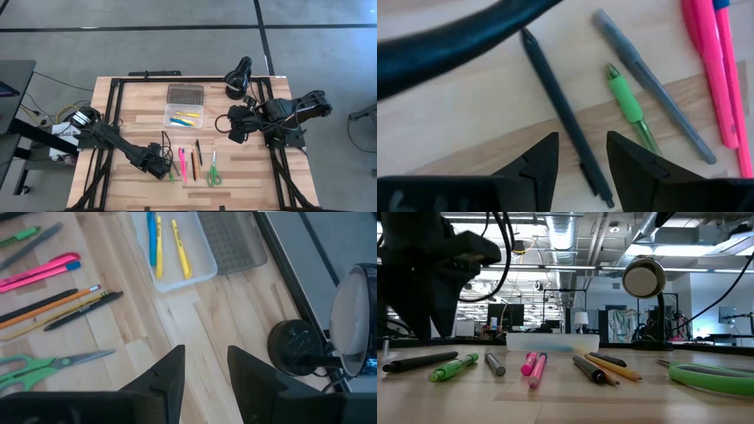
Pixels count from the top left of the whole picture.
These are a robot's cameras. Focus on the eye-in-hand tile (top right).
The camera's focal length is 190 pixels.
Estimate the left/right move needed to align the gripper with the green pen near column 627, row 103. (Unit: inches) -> 1.3 inches to the right.
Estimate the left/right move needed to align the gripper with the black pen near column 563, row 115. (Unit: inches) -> 0.5 inches to the left.
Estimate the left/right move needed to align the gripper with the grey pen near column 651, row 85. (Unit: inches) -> 2.1 inches to the right.
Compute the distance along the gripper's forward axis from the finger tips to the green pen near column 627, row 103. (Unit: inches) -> Approx. 1.2 inches.
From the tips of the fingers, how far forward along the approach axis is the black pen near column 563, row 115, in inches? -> The black pen near column 563, row 115 is 1.1 inches ahead.
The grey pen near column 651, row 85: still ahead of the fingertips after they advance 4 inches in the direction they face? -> no
